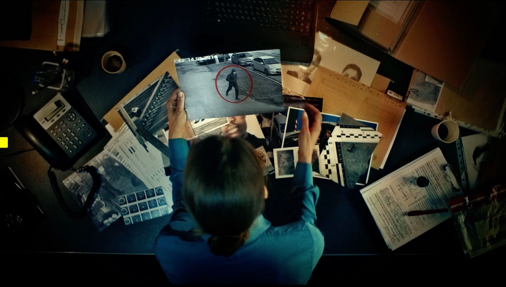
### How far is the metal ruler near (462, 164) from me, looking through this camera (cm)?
Approx. 98.2 centimeters.

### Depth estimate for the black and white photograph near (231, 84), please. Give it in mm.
Approx. 955 millimeters.

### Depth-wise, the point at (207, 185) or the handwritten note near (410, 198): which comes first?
The point at (207, 185).

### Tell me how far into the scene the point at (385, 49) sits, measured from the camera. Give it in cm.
Approx. 96.1 centimeters.

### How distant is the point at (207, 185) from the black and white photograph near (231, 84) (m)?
Approx. 0.390 meters.

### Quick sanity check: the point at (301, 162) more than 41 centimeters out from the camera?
Yes.

